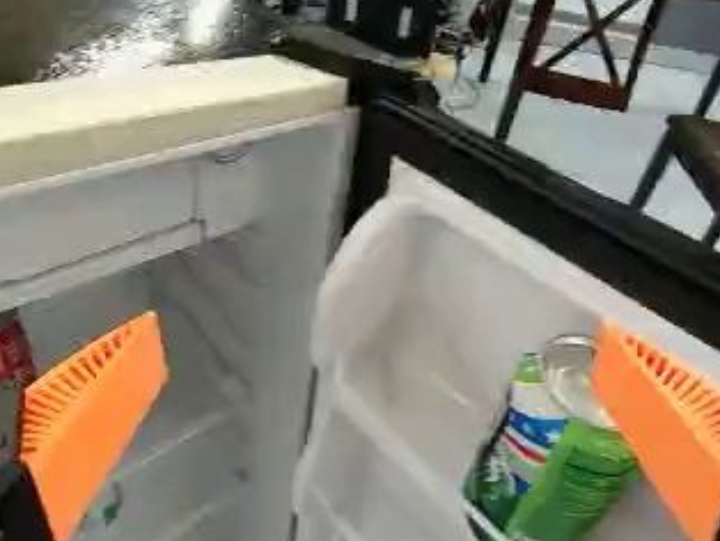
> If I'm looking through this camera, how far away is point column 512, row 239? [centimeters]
27.9 centimeters.
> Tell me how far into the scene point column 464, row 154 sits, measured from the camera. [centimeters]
29.0 centimeters.
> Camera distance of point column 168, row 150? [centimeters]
26.9 centimeters.
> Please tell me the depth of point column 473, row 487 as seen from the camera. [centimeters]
29.2 centimeters.
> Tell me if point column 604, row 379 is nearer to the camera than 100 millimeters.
Nope.
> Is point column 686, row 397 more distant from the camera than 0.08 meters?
Yep.
